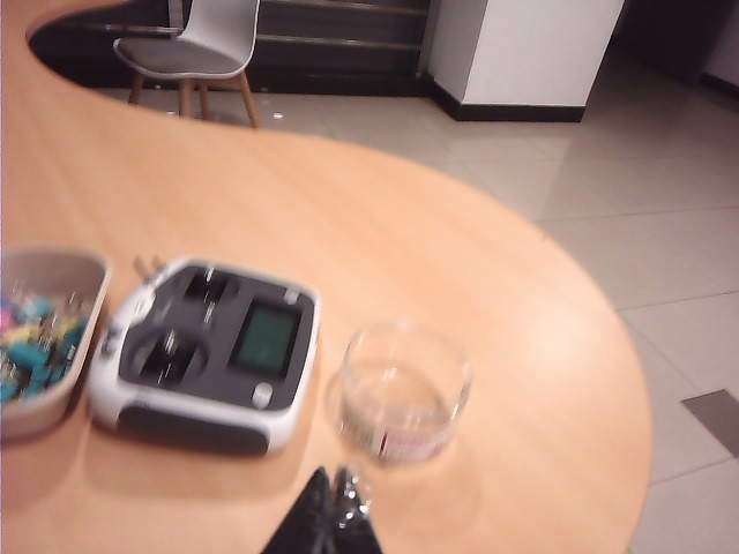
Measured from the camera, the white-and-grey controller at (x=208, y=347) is 0.4 metres away.
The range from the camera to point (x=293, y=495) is 0.4 metres.
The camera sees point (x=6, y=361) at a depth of 0.4 metres.
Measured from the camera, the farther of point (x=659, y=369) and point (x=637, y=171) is point (x=637, y=171).
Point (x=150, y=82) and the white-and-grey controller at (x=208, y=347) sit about 2.8 metres from each other.
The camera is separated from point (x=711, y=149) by 3.3 metres.
